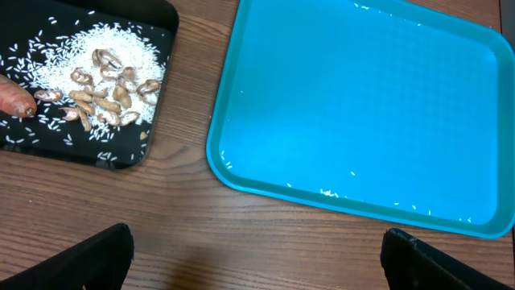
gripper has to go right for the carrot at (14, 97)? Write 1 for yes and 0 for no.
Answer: 0
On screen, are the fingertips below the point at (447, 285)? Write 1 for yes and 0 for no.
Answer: 0
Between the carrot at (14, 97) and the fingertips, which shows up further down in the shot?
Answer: the fingertips
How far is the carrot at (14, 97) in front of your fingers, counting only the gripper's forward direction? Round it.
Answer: 17 cm
